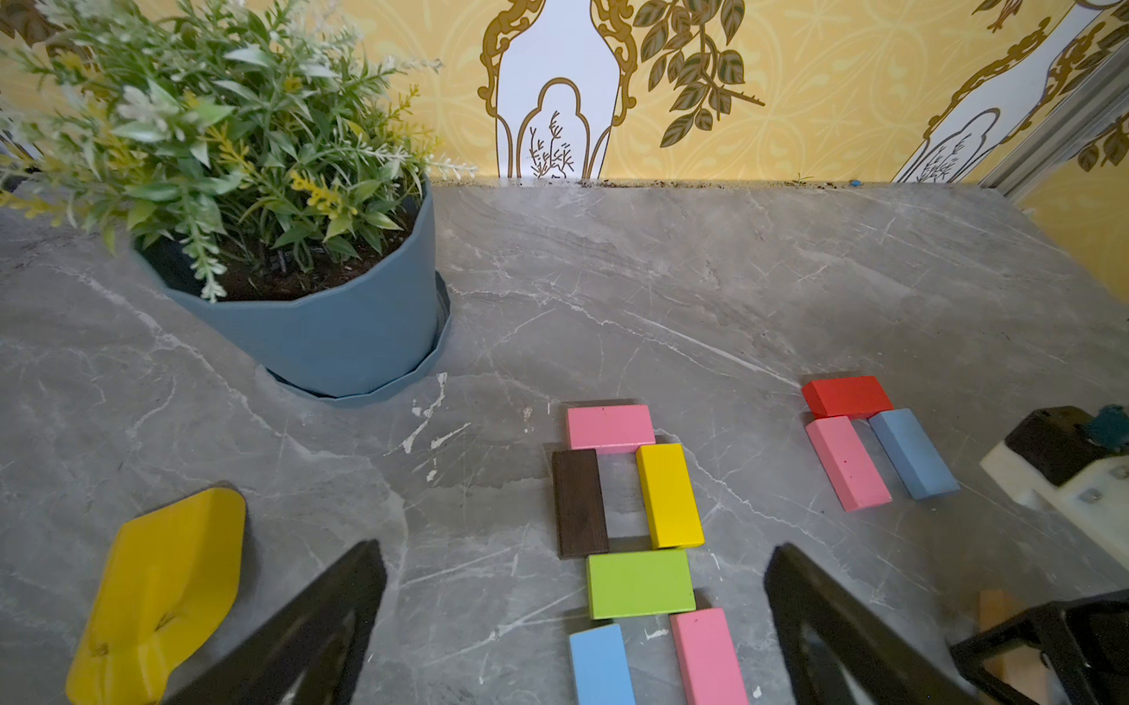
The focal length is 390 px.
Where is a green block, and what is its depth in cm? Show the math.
Location: (641, 583)
Opposite edges: (588, 587), (691, 580)
Apparent size = √((691 - 588)² + (587 - 580)²) = 103 px
Physical size ≈ 6.0 cm
Distance from the camera = focal length × physical size / apparent size = 390 × 6.0 / 103 = 22.7 cm
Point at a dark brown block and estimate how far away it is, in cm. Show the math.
Location: (582, 524)
Opposite edges: (556, 505), (602, 501)
Apparent size = √((602 - 556)² + (505 - 501)²) = 46 px
Physical size ≈ 2.9 cm
Distance from the camera = focal length × physical size / apparent size = 390 × 2.9 / 46 = 24.6 cm
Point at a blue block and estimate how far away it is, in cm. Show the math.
Location: (911, 451)
Opposite edges: (894, 465), (931, 443)
Apparent size = √((931 - 894)² + (465 - 443)²) = 43 px
Physical size ≈ 3.2 cm
Distance from the camera = focal length × physical size / apparent size = 390 × 3.2 / 43 = 29.0 cm
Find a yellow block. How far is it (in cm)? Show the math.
Location: (668, 490)
Opposite edges: (644, 500), (692, 492)
Apparent size = √((692 - 644)² + (500 - 492)²) = 49 px
Physical size ≈ 3.2 cm
Distance from the camera = focal length × physical size / apparent size = 390 × 3.2 / 49 = 25.5 cm
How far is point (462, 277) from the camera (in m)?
0.354
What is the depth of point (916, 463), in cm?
28.4
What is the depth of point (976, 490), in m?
0.297
